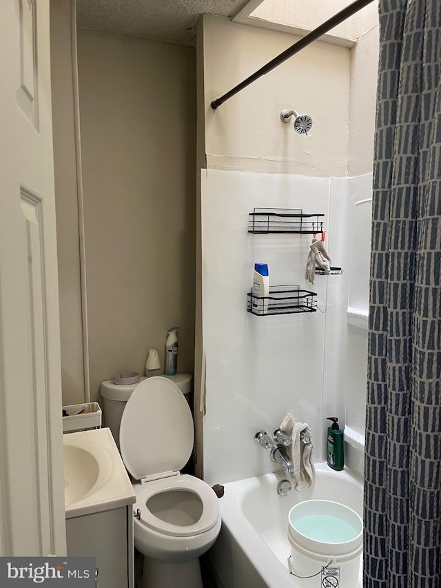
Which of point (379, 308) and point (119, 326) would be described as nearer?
point (379, 308)

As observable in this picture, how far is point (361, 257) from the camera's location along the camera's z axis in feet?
7.04

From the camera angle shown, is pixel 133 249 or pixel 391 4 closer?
pixel 391 4

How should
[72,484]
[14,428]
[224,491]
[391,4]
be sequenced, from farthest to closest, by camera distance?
[224,491] → [72,484] → [391,4] → [14,428]

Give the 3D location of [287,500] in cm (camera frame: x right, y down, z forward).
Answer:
(33, 102, 215)

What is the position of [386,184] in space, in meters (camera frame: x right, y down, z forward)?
(0.40, -0.27, 1.05)

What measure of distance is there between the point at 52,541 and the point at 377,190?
102 cm

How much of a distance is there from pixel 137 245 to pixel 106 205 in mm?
240

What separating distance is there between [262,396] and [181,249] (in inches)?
33.2

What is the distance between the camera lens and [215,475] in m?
2.10

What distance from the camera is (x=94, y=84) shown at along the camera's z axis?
6.53ft

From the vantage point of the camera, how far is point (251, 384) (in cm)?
212

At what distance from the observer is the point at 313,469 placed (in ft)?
7.12

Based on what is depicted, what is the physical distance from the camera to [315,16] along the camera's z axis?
202 cm

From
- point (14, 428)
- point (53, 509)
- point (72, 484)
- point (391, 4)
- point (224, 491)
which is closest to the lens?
point (14, 428)

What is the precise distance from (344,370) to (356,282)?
0.48 metres

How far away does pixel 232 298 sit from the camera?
2.05 m

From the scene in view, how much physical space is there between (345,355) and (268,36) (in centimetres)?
160

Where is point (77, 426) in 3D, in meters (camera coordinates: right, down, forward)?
(-0.55, 0.51, 1.68)

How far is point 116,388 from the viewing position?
203cm

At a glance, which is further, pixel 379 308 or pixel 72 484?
pixel 72 484

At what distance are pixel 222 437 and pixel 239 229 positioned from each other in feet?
3.27

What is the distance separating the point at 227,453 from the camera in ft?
6.89
